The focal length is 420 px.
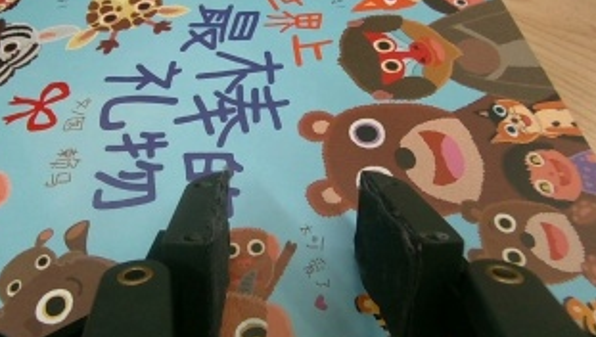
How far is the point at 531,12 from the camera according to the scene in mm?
201

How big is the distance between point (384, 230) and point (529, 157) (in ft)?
0.24

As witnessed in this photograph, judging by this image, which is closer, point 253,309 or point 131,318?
point 131,318

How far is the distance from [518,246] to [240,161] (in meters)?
0.08

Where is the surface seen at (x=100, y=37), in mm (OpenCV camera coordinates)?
(-79, -53, 162)

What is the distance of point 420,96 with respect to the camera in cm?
14.3

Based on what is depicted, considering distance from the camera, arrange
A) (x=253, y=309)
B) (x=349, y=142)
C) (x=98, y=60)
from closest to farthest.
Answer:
(x=253, y=309) < (x=349, y=142) < (x=98, y=60)

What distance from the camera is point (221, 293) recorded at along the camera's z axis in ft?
0.28

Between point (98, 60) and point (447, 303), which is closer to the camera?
point (447, 303)

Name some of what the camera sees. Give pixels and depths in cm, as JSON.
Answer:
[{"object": "printed bear", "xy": [418, 157], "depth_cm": 12.9}]

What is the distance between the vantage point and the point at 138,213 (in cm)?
11.7

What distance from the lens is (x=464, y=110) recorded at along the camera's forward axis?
140mm

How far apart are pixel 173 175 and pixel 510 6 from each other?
174 mm

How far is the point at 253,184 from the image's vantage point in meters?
0.12

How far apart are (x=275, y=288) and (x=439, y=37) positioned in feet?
0.37

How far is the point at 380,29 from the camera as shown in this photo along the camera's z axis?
162 mm

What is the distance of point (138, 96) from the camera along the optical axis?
0.14 meters

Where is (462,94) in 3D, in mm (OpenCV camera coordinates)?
(54, -24, 143)
